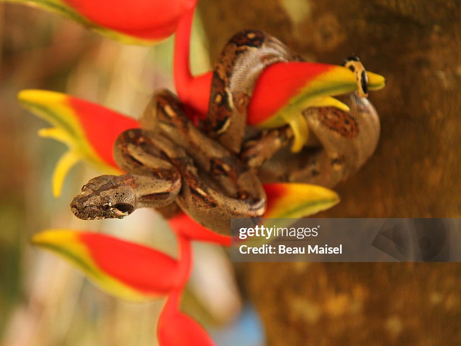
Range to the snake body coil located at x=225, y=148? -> 385 mm
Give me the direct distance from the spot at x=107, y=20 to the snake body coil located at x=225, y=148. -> 88 mm
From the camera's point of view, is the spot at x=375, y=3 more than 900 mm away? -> No
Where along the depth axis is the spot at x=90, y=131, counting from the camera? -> 390 mm
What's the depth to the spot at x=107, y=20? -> 361 mm
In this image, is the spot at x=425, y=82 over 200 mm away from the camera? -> Yes
